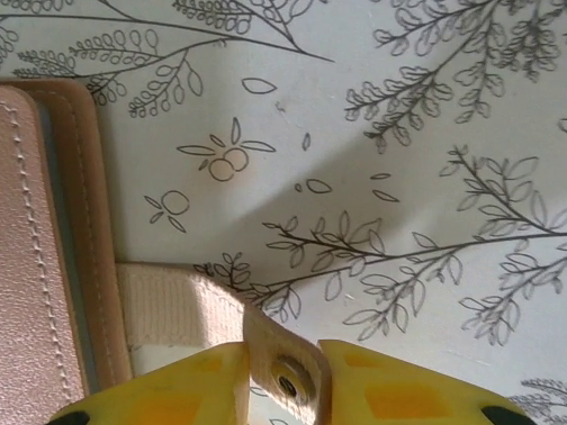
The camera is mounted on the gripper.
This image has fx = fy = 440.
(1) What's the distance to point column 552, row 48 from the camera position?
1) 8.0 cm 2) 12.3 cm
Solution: 1
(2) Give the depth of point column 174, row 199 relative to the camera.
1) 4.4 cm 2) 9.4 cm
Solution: 2
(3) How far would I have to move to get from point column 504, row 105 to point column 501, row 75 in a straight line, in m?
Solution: 0.006 m
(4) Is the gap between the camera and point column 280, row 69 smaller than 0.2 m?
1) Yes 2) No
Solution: 1
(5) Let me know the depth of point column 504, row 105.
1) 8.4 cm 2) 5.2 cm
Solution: 1
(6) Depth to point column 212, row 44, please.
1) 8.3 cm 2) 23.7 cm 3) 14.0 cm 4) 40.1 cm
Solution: 1
